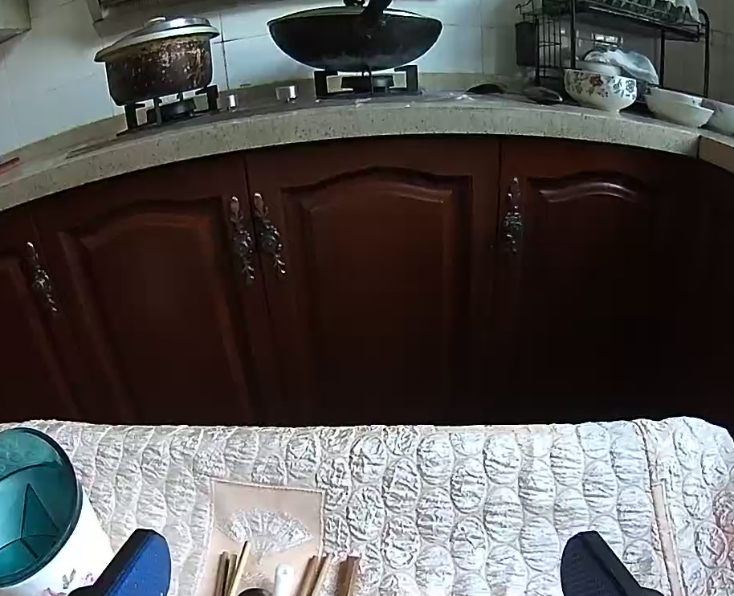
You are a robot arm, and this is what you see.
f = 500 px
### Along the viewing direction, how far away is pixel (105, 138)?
91 centimetres

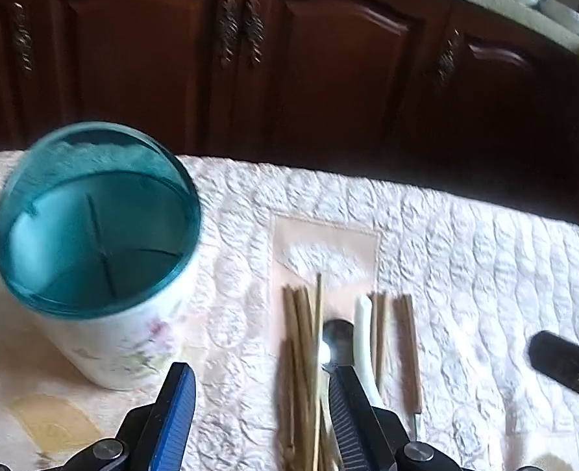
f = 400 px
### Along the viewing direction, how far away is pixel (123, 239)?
25 centimetres

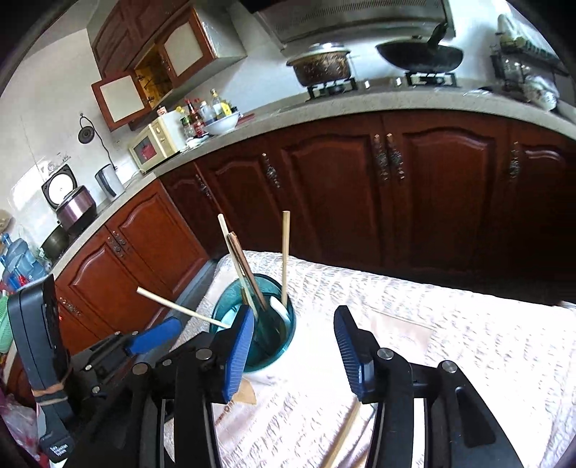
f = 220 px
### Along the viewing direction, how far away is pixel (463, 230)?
58 centimetres

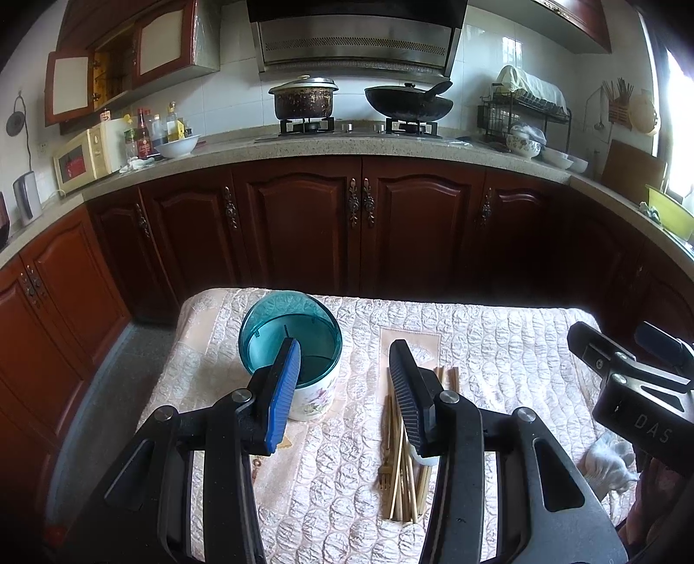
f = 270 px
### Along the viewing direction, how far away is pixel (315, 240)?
86 centimetres

